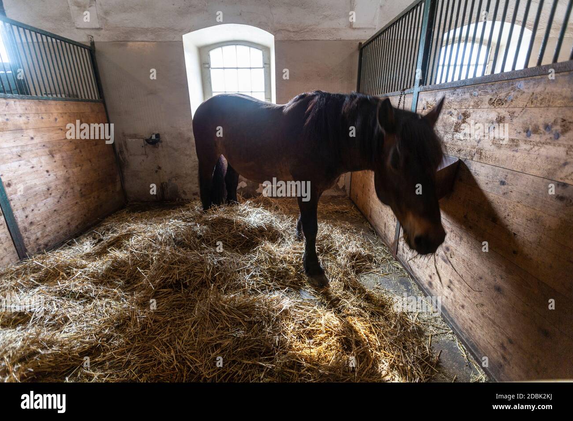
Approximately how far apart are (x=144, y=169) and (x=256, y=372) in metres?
3.96

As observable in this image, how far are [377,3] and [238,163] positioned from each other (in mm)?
3284

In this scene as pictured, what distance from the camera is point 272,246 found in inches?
102

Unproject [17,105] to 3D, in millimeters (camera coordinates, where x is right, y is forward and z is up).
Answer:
(-2715, 2456, 1063)

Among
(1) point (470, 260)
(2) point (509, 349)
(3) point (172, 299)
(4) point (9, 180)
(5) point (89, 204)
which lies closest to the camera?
(2) point (509, 349)

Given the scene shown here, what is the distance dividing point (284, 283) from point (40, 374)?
161 centimetres

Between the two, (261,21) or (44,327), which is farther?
(261,21)

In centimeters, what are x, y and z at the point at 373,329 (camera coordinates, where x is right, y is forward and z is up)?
(60, 168, -82)

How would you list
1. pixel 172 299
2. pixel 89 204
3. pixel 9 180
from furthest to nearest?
pixel 89 204 → pixel 9 180 → pixel 172 299

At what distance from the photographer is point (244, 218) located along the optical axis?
3066mm

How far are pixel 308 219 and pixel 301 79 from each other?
283 centimetres

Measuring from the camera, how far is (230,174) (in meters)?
3.42

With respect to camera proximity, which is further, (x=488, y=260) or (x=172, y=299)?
(x=172, y=299)

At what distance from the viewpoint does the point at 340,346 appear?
155 centimetres

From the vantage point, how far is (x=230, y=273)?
7.10ft

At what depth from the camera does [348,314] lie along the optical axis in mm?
1818

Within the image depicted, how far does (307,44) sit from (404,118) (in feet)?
10.2

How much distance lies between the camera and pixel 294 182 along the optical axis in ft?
7.15

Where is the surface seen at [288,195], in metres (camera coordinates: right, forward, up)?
(0.03, 2.66, 0.17)

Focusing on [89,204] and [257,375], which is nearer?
[257,375]

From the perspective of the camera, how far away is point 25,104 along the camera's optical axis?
253cm

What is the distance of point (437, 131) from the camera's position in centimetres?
183
